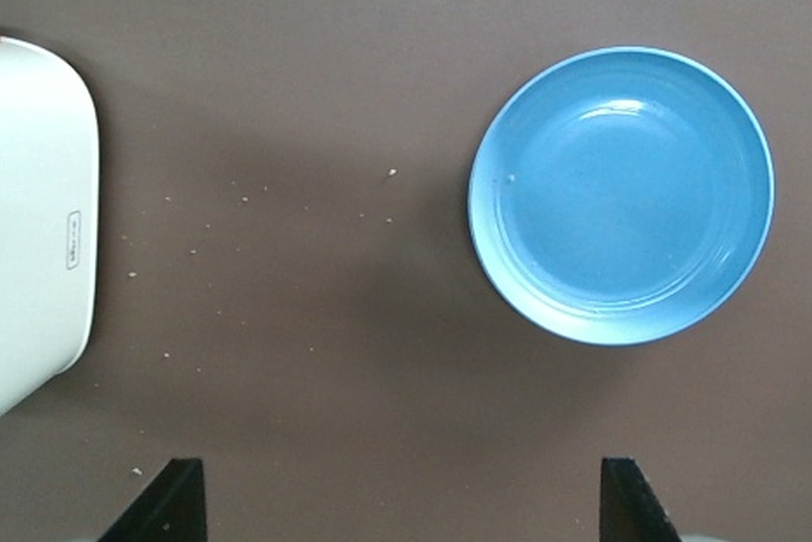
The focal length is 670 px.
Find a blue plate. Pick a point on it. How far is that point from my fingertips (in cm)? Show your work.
Where the fingertips would meet: at (405, 472), depth ≈ 16.4 cm
Blue plate: at (620, 193), depth ≈ 45.2 cm
Forward = object depth - fingertip depth = 45.2 - 16.4 = 28.8 cm
Right of the fingertips ≈ 12.7 cm
Down from the fingertips ≈ -8.0 cm
Total distance = sqrt(forward^2 + right^2 + down^2) = sqrt(28.8^2 + 12.7^2 + (-8.0)^2) = 32.5 cm
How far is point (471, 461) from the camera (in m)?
0.506
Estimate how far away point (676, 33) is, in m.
0.434
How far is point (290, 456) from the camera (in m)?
0.505
